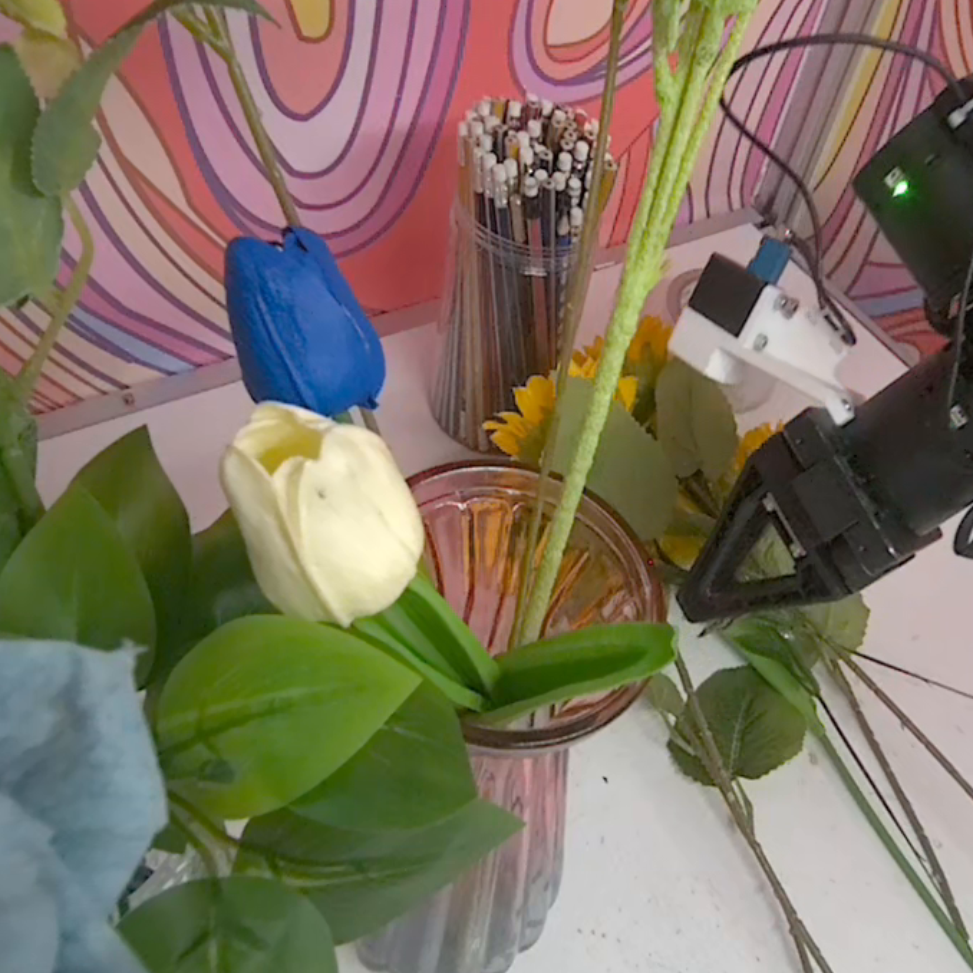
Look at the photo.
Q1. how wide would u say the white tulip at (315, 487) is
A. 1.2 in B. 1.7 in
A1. A

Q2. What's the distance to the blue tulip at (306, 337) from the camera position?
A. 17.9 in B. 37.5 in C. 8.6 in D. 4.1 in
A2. C

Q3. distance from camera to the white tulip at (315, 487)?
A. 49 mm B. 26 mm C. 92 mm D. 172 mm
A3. D

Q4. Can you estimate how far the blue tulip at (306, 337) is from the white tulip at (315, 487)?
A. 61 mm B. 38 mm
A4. A

